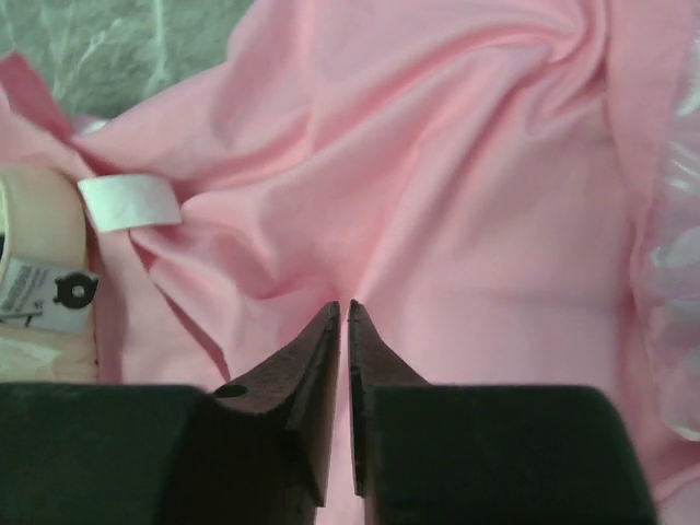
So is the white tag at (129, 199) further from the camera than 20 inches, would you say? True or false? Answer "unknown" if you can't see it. False
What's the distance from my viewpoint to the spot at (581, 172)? 7.8 inches
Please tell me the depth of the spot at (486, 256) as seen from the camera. 8.8 inches
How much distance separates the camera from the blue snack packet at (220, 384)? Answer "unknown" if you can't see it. unknown
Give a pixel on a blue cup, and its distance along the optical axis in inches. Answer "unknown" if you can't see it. unknown
